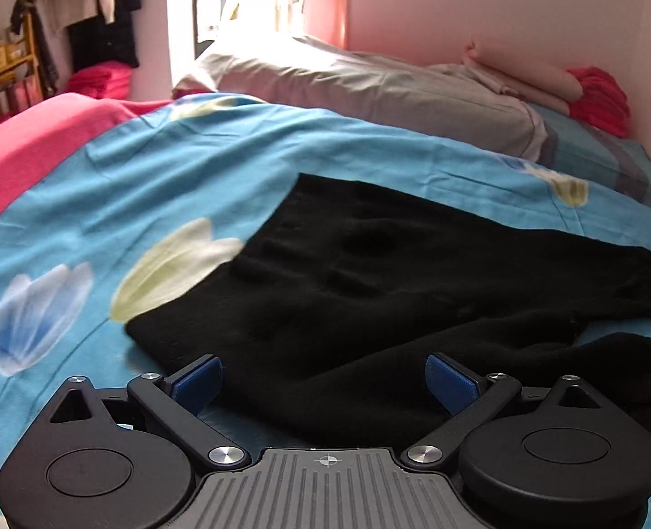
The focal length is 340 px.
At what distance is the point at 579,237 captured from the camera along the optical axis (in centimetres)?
32.0

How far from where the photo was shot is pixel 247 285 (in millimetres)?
243

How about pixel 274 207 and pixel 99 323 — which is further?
pixel 274 207

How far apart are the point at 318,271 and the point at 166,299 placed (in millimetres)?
120

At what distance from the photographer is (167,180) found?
1.134ft

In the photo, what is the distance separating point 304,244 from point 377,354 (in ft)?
0.39

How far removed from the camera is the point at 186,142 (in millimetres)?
418

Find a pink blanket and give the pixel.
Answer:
[10, 149]

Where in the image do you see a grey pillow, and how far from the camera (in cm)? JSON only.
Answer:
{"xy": [358, 90], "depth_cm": 82.9}

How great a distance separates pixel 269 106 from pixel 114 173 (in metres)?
0.28

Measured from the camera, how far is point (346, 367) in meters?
0.20

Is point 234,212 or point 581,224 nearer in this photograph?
point 234,212

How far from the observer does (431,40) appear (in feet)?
3.89

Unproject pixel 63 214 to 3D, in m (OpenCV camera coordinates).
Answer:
(-0.290, -0.058, 0.289)

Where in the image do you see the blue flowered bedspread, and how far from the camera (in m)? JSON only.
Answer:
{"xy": [154, 185], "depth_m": 0.340}

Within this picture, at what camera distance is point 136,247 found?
27.5 cm

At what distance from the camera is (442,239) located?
0.31m

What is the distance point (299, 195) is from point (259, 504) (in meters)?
0.32

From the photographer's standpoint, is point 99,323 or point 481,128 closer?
point 99,323

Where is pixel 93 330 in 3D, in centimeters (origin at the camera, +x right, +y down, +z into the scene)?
(-16.8, 4.6, 19.9)
